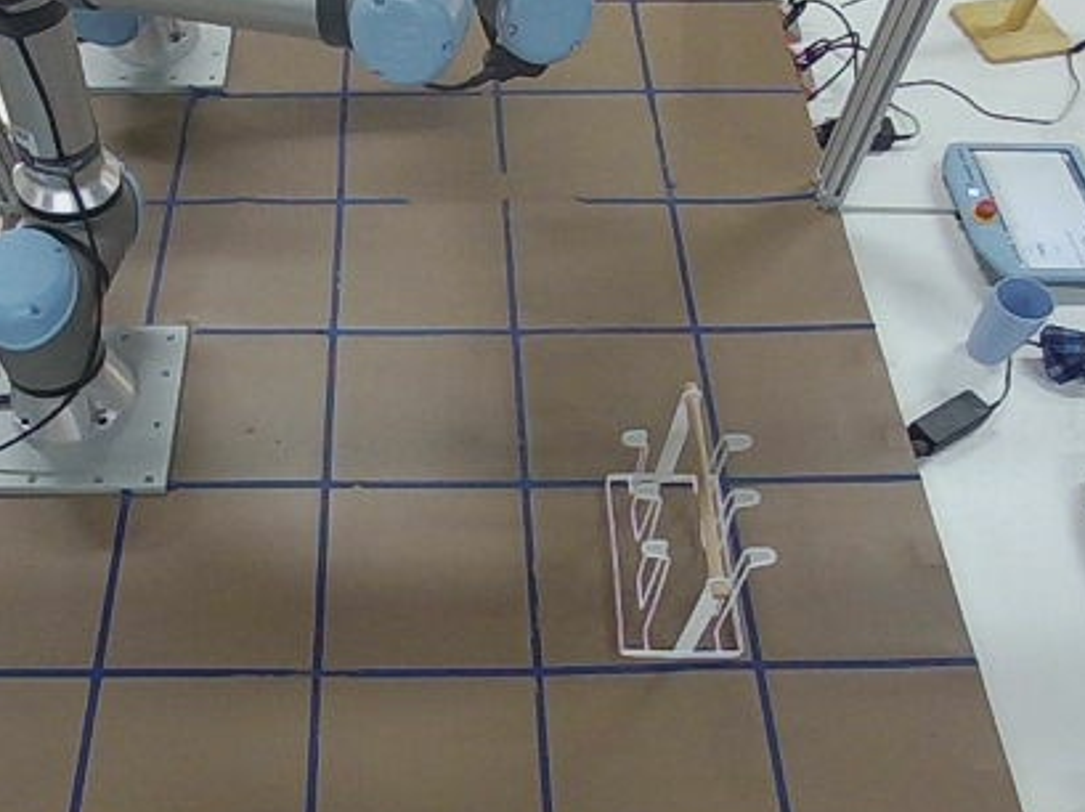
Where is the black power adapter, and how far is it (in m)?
(956, 415), 1.291 m
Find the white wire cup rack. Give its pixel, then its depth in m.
(680, 571), 1.113 m
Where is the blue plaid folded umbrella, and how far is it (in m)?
(1067, 354), 1.331 m
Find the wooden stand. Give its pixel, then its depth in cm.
(1001, 27), 171.7 cm
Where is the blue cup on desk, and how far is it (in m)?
(1017, 306), 1.303 m
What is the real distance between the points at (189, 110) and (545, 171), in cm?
55.7
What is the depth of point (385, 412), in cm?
123.4
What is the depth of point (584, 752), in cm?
101.4
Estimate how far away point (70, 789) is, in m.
1.00
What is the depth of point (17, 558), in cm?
112.9
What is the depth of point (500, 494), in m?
1.17
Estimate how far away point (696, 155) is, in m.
1.46
